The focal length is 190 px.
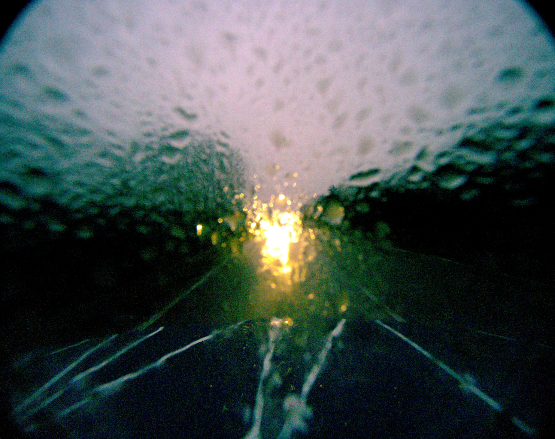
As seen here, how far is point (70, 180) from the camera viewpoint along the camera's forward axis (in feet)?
63.2

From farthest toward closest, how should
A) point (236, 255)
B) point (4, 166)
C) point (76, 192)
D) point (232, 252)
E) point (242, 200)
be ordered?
point (242, 200)
point (76, 192)
point (4, 166)
point (232, 252)
point (236, 255)

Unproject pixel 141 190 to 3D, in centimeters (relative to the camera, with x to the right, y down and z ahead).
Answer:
(-1768, -399, 2519)

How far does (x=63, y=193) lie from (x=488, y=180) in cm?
3358

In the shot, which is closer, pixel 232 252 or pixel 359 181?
pixel 232 252

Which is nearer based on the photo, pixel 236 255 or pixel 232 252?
pixel 236 255

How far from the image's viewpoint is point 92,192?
26082mm

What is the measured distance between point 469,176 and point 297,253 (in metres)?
13.0

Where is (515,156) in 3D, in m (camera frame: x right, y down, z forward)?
(11.23, -3.10, 9.24)

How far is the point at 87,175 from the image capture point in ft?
82.2

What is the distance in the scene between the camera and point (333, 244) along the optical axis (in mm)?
12621

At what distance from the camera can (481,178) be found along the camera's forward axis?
11618 millimetres

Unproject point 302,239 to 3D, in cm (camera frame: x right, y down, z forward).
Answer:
(197, 144, 1622)

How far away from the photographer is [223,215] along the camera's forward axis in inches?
1759

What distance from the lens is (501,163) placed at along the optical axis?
965 centimetres

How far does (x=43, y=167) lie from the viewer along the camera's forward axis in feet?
61.1

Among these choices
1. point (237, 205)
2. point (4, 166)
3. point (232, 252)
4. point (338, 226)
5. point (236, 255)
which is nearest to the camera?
point (236, 255)

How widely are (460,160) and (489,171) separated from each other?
1.62m

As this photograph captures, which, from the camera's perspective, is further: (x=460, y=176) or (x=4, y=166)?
(x=4, y=166)

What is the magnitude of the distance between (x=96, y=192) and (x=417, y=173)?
3329cm

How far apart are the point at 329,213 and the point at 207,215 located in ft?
80.4

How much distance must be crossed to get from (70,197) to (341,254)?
81.2 feet

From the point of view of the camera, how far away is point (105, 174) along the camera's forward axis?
25.9 metres
